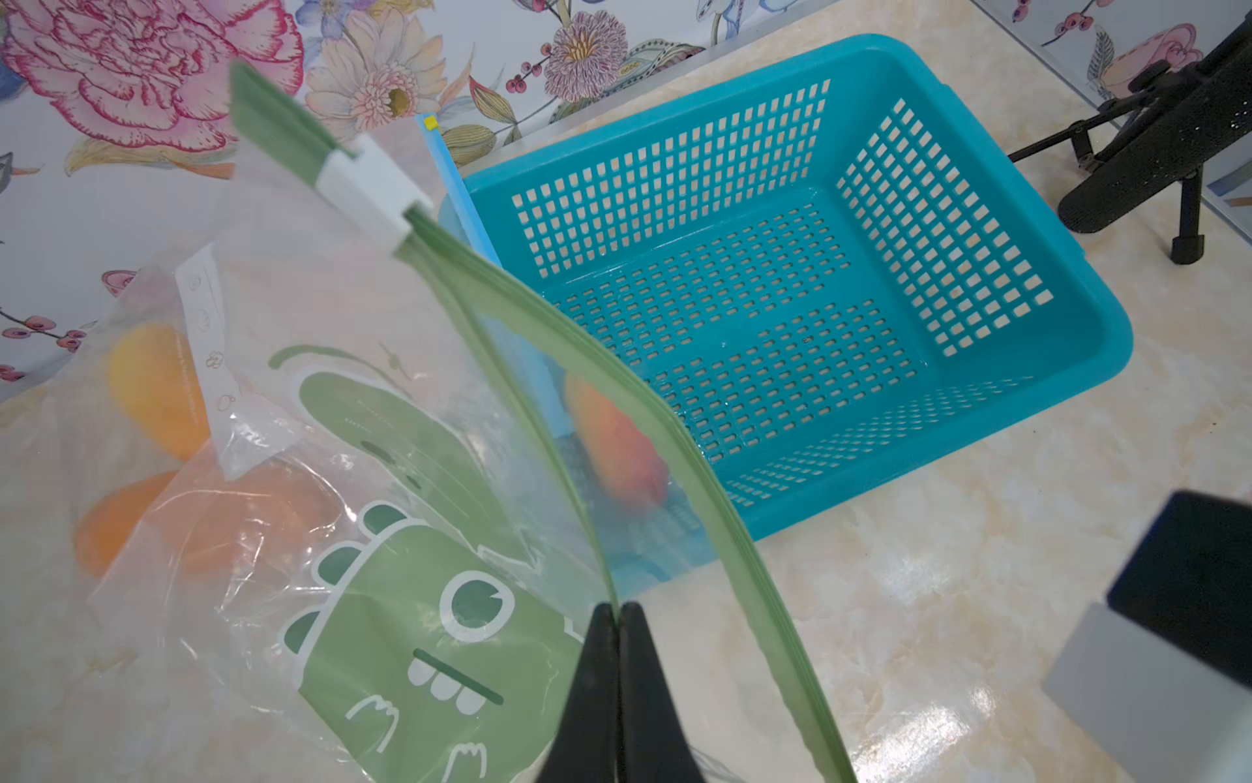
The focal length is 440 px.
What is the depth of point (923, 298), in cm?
33.4
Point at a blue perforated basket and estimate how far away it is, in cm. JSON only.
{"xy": [881, 271], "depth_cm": 35.8}
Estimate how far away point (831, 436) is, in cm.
32.7
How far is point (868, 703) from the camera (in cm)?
28.2
